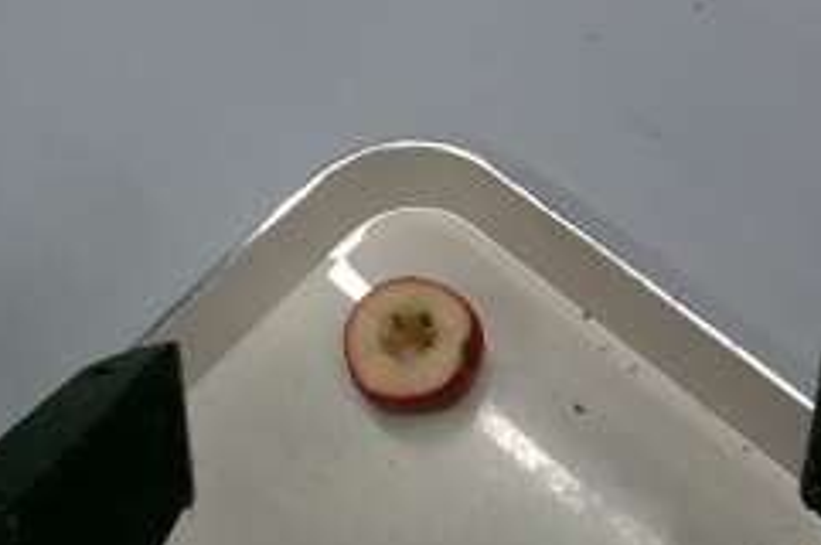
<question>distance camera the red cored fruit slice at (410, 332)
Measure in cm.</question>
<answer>15.8 cm</answer>
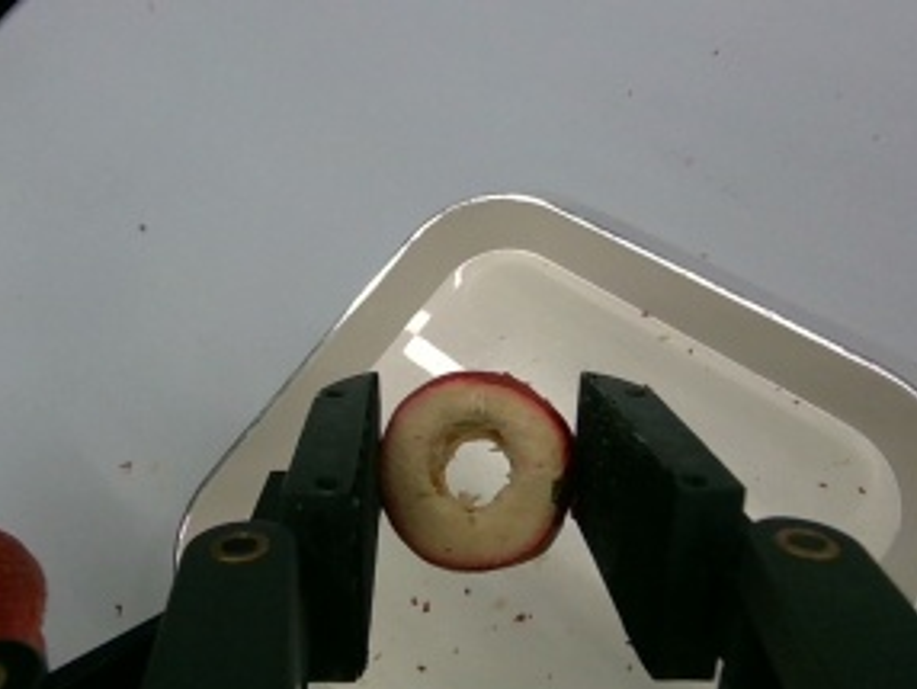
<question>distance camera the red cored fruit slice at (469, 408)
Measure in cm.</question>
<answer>8.5 cm</answer>
